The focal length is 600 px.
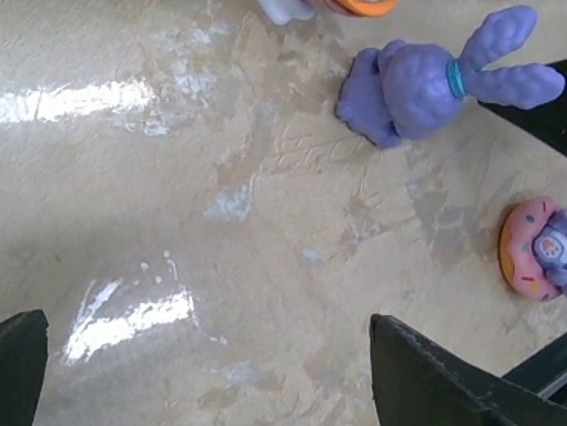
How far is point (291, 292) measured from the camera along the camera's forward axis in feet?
0.853

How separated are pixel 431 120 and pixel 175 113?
0.104 m

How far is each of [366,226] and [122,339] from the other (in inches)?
5.17

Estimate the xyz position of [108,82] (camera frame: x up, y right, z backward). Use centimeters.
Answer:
(4.7, -6.3, -21.1)

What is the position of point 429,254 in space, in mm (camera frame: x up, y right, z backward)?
(-22, 76, -319)

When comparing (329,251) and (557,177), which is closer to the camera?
(329,251)

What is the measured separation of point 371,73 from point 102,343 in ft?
0.543

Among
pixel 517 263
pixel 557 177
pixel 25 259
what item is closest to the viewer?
pixel 25 259

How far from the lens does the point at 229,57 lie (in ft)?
0.803

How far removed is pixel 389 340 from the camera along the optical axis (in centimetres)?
13.1

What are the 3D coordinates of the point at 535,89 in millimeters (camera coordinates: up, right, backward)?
(44, 91, -225)

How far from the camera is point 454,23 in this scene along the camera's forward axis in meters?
0.337

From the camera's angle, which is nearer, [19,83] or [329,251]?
[19,83]

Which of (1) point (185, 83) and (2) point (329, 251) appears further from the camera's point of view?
(2) point (329, 251)

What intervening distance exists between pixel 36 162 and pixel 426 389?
14.7cm

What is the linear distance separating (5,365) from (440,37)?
283mm

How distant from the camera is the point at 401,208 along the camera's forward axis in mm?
307

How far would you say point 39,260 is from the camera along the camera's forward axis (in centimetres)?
19.4

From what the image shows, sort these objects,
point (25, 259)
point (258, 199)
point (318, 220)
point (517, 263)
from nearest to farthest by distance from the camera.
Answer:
point (25, 259) < point (258, 199) < point (318, 220) < point (517, 263)

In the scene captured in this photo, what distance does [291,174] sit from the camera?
0.262 m

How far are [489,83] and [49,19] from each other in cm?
16.2

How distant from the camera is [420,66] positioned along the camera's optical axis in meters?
0.247

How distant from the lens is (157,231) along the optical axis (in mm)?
222
